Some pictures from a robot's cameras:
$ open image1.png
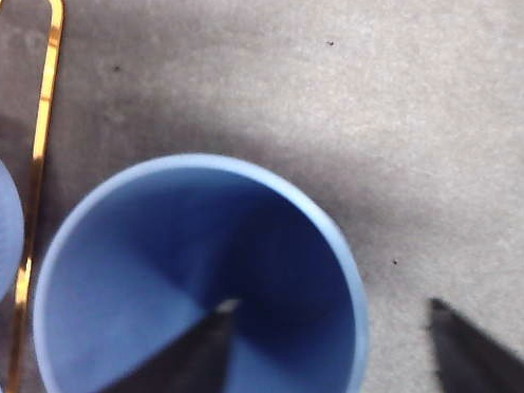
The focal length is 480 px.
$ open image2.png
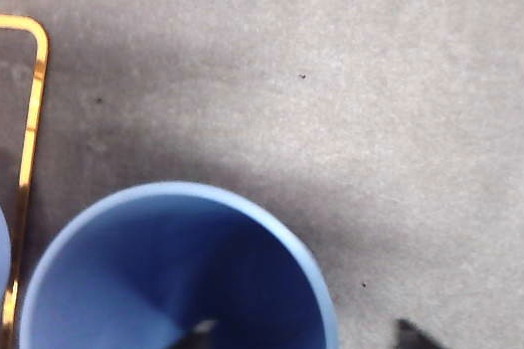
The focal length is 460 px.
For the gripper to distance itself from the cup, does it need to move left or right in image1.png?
Right

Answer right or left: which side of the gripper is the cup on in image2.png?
Left

